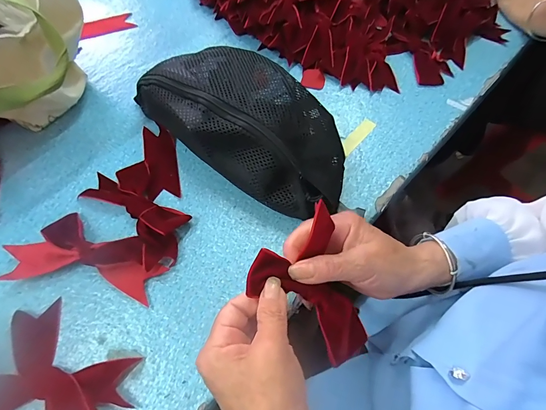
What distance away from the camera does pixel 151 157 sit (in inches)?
15.34

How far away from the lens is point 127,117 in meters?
0.430

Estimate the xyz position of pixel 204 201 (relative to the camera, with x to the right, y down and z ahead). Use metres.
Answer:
(-0.080, -0.004, 0.373)

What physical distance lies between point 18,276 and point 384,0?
60.6 centimetres

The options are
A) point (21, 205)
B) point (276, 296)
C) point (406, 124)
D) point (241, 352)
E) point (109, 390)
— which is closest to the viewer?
point (241, 352)

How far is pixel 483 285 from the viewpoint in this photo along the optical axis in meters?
0.264

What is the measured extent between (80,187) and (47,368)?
7.58 inches

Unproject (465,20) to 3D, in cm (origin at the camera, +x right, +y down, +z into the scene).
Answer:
(29.1, -27.9, 48.5)

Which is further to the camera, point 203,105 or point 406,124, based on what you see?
point 406,124

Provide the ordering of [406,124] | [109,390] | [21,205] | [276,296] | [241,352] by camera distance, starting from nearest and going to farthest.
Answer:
[241,352]
[276,296]
[109,390]
[21,205]
[406,124]

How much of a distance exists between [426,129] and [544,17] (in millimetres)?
212

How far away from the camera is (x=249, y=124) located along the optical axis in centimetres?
31.8

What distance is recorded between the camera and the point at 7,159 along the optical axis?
396 mm

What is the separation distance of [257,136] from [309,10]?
0.933 feet

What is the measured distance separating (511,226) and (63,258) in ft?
1.460

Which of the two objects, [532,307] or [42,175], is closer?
[532,307]

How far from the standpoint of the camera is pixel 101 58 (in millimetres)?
485

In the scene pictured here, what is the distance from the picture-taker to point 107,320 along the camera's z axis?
315 millimetres

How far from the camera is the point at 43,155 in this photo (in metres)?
0.401

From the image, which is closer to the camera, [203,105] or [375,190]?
[203,105]

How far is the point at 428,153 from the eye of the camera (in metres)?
0.404

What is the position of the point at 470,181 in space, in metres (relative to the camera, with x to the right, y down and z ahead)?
(0.659, -0.078, 1.070)

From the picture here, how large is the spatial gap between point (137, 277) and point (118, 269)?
21 mm
